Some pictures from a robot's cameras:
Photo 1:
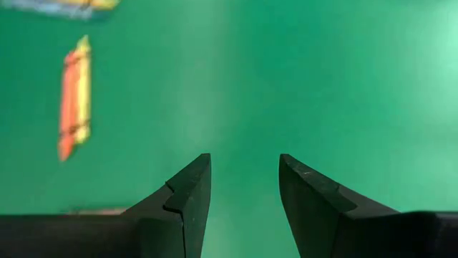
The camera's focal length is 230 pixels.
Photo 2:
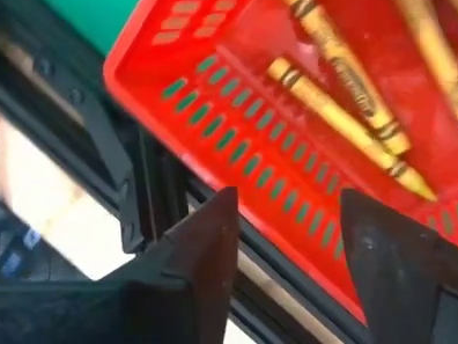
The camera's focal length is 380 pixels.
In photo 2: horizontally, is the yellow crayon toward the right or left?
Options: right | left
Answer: right
